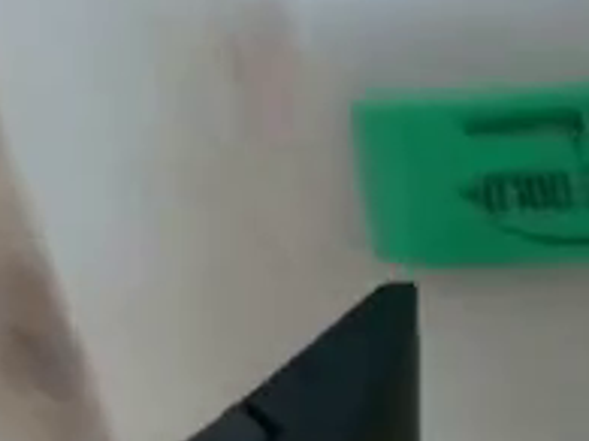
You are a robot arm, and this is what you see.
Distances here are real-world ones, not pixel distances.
Q1. I want to know how far pixel (40, 324) is from pixel (336, 270). A rough figure will do.
A1. 5 centimetres

Q2. which is nearer, pixel (43, 155) or pixel (391, 152)
A2. pixel (391, 152)

Q3. If I drew a straight line from pixel (391, 152) to pixel (43, 155), how long would it be? A rough figure will do.
A3. 5 centimetres

Q4. From where this photo was taken, how far away is pixel (137, 22)? A rough figure will do.
A4. 12 centimetres

Q5. How far is pixel (527, 255) from me, looking through this camera? A rough figure will do.
A5. 10 centimetres

Q6. distance camera pixel (330, 179)
A rough figure will do.
A6. 12 centimetres

Q7. Can you tell me which is farther away, pixel (40, 324) or pixel (336, 270)?
A7. pixel (40, 324)

